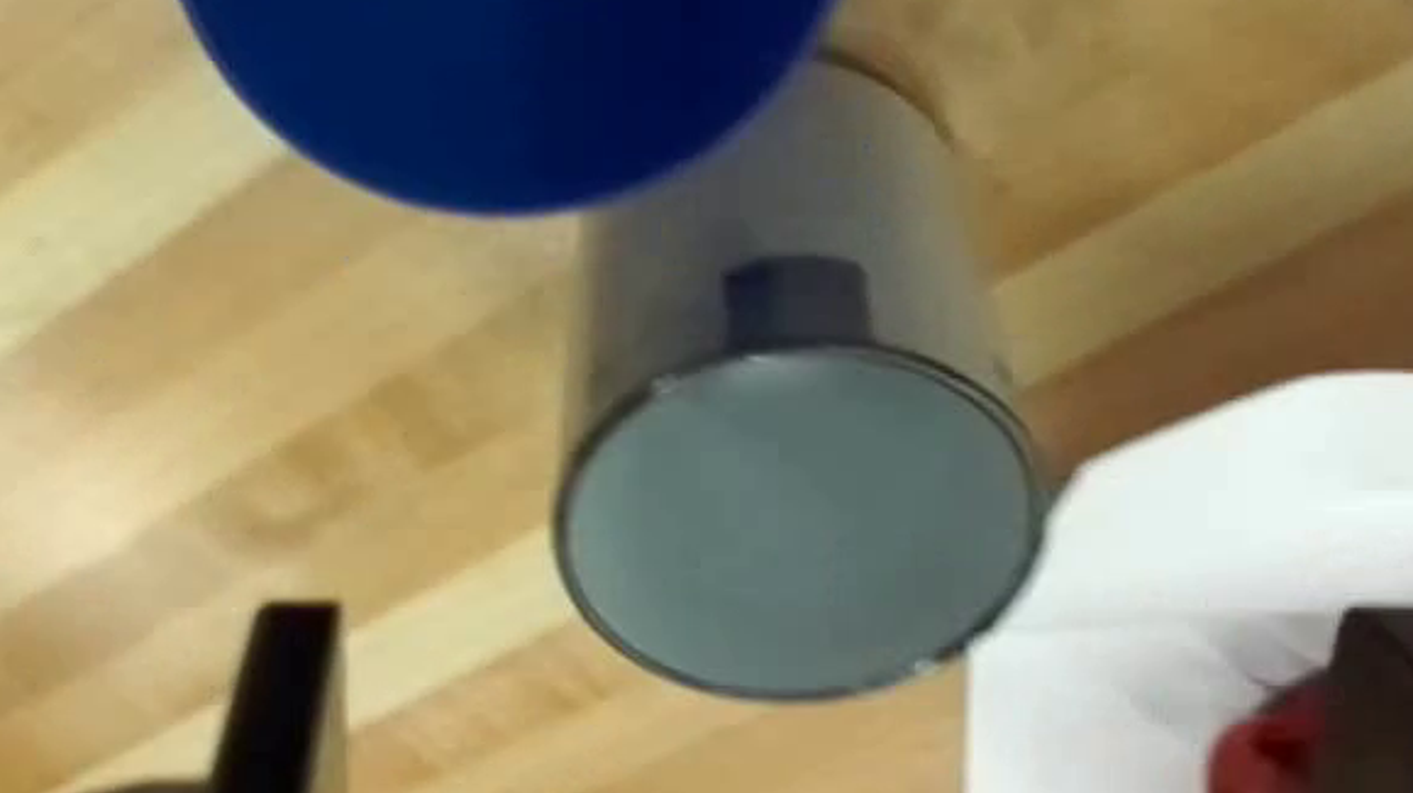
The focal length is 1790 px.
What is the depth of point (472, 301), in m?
0.365
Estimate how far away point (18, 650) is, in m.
0.443
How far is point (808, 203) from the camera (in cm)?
27.6
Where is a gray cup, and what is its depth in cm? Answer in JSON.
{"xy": [804, 491], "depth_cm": 26.7}
